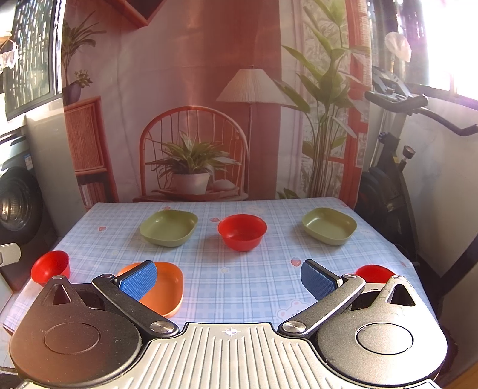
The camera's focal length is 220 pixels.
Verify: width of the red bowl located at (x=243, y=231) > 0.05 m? Yes
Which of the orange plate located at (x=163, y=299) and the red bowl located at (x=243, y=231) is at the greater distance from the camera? The red bowl
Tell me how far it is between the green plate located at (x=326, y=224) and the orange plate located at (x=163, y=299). 0.477 m
